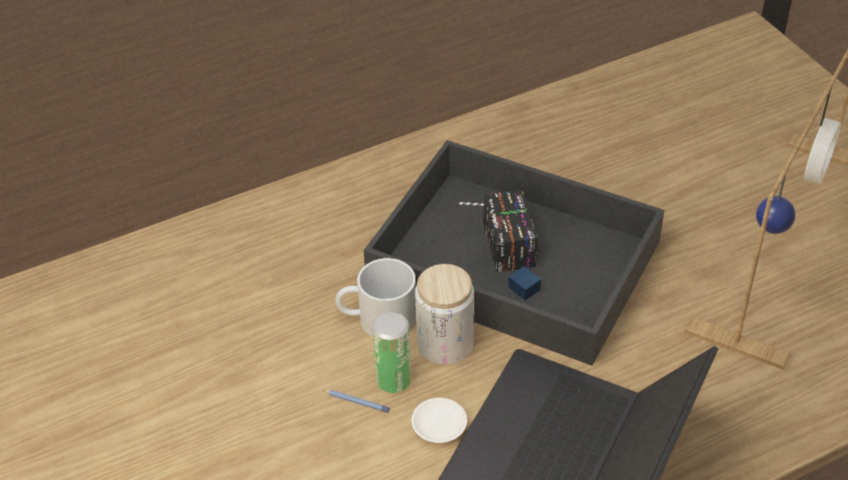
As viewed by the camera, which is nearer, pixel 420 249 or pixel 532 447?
pixel 532 447

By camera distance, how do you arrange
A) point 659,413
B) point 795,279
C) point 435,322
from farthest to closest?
point 795,279
point 435,322
point 659,413

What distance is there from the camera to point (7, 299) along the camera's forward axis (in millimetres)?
2155

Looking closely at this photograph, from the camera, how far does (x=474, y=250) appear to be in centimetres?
221.0

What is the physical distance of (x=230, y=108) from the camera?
3820 millimetres

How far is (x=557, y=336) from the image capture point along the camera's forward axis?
6.650ft

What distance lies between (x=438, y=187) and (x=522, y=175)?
155 millimetres

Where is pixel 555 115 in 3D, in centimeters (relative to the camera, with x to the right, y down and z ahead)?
(24.5, -23.2, 245.7)

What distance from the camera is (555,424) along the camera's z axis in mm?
1942

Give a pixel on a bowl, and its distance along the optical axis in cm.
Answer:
(439, 420), 196.2 cm

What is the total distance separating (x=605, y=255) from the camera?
2.20 meters

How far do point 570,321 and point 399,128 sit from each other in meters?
1.82

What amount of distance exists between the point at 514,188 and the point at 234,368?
0.59 metres

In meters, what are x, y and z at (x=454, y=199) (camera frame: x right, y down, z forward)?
(0.053, -0.071, 2.298)

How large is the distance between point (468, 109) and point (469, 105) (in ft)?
0.06

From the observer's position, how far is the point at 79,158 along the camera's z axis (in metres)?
3.68

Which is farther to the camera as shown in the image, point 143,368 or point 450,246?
point 450,246

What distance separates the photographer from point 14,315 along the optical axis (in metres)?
2.13
